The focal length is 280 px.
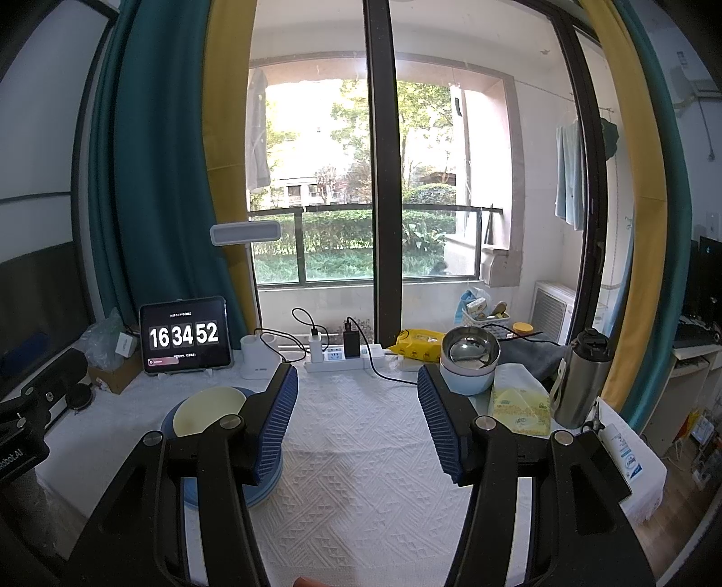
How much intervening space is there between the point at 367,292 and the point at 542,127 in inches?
87.94

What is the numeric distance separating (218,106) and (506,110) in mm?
2328

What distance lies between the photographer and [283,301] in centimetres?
218.0

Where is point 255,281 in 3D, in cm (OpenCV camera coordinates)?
(-25.8, -3.5, 67.3)

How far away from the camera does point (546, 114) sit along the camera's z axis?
1.69 metres

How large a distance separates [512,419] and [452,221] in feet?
6.92

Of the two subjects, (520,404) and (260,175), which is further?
(260,175)

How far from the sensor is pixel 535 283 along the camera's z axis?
7.229 feet

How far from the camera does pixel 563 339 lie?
1745 mm

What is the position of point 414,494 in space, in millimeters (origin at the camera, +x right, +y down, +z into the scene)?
(78, 274, 304)

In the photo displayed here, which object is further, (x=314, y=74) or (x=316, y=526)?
(x=314, y=74)

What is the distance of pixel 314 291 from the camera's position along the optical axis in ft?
7.15

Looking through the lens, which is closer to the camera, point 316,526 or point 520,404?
point 316,526

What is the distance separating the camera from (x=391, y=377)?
59.8cm

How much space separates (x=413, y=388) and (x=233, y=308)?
46.6 cm

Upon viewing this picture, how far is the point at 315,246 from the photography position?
2143 millimetres

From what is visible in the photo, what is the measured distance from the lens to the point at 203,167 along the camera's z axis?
1.611ft

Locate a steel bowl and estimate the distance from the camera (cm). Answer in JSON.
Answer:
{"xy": [469, 350], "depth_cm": 51.8}
